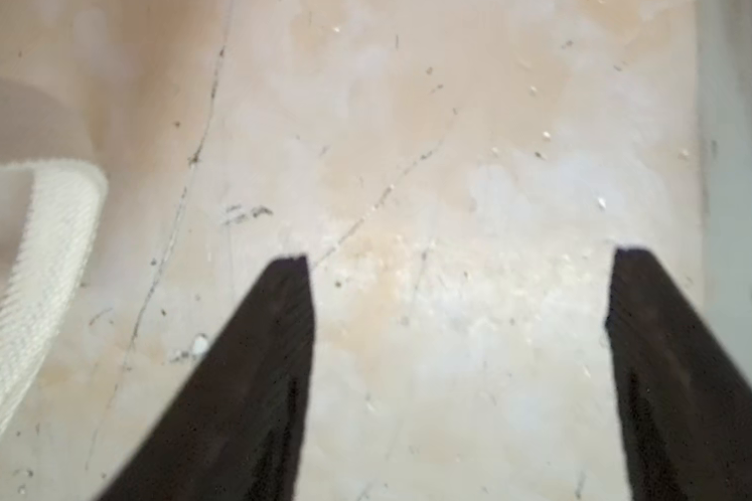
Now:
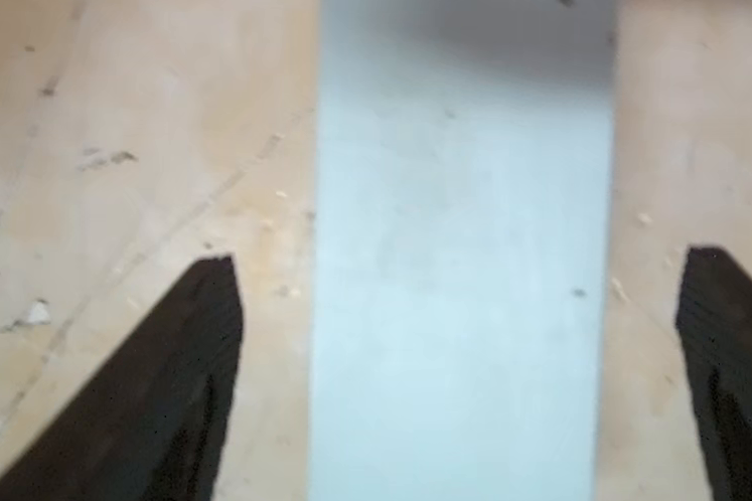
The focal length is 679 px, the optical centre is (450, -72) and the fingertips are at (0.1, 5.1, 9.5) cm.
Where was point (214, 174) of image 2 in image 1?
[339, 223]
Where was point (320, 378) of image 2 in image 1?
[438, 396]
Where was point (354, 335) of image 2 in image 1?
[460, 357]
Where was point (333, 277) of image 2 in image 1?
[443, 307]
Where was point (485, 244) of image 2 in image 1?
[557, 272]
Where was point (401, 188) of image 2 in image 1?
[494, 226]
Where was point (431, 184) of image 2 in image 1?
[518, 222]
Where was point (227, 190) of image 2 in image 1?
[350, 236]
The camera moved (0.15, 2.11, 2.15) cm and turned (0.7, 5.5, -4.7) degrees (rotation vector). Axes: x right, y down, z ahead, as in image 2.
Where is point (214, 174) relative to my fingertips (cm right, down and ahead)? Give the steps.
In image 1: (339, 223)
Lens distortion: small, but non-square pixels can throw off triangulation
Estimated depth ≈ 17.2 cm
Right of the camera ≈ -6.0 cm
Down from the camera ≈ 5.8 cm
Offset = (right, down, depth) - fingertips = (-6.0, 5.8, 17.2) - (0.1, 5.1, 9.5) = (-6.1, 0.7, 7.7) cm
Would the fingertips close on that exact spot? no
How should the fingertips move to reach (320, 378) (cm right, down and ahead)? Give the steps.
In image 1: (438, 396)
Lens distortion: small, but non-square pixels can throw off triangulation
Estimated depth ≈ 14.5 cm
Right of the camera ≈ -2.8 cm
Down from the camera ≈ 9.0 cm
Offset = (right, down, depth) - fingertips = (-2.8, 9.0, 14.5) - (0.1, 5.1, 9.5) = (-2.9, 3.9, 5.0) cm
Would the fingertips close on that exact spot? no
